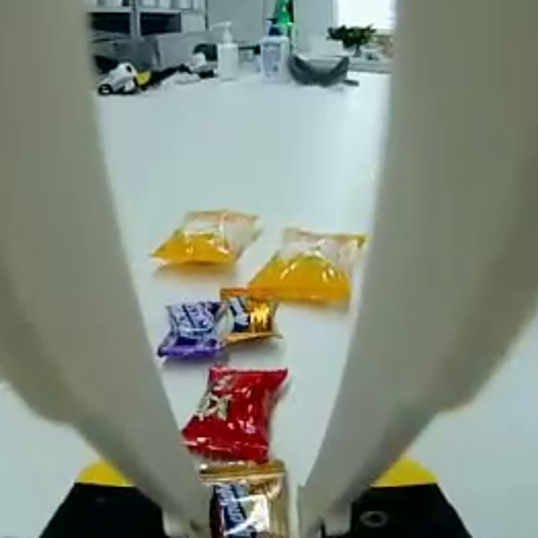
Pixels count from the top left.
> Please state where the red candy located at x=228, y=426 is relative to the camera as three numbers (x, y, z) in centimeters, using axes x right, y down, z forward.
(-0.8, 5.6, 13.3)
